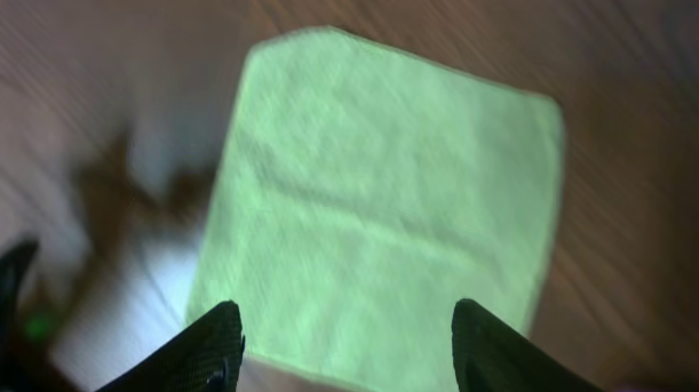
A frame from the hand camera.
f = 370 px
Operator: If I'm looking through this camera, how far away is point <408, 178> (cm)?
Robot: around 33 centimetres
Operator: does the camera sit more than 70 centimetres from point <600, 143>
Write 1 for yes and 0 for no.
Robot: 0
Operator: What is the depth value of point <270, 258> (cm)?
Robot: around 34 centimetres
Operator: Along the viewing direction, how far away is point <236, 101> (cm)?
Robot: around 32 centimetres
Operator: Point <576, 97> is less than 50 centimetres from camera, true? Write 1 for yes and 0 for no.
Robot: 1
